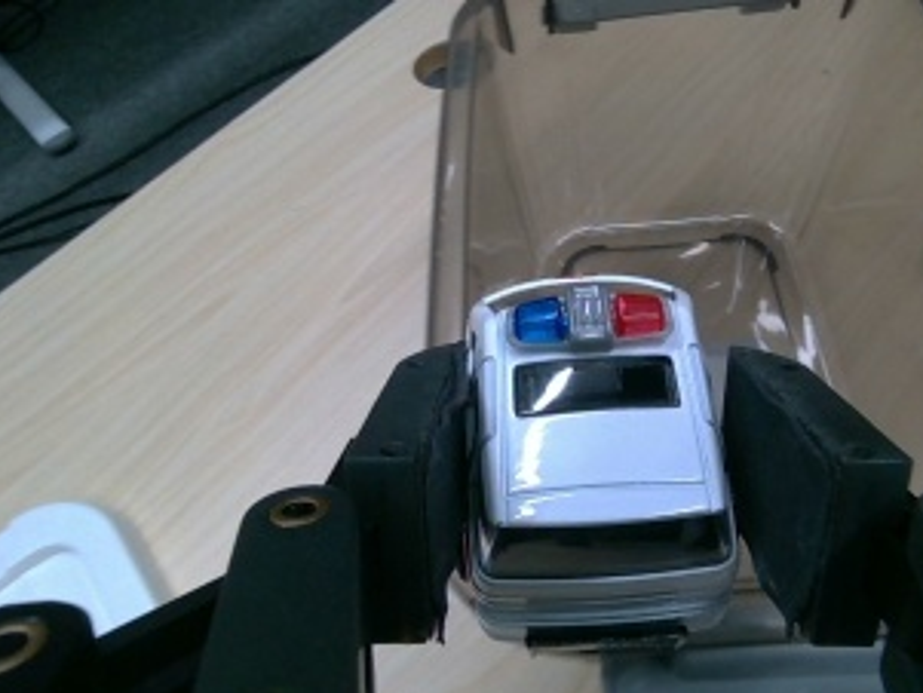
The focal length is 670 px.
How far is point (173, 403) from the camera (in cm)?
32.4
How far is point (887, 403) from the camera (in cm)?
28.3
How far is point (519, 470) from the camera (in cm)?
9.0
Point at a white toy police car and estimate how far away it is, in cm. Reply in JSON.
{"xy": [599, 544], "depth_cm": 8.8}
